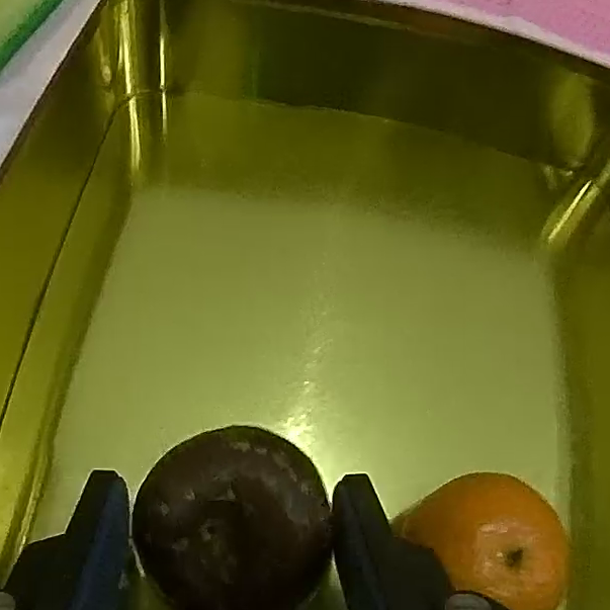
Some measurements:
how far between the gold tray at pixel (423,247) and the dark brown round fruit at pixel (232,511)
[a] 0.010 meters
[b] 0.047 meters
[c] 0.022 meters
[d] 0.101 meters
[d]

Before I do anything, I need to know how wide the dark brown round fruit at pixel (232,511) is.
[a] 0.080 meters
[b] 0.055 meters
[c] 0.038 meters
[c]

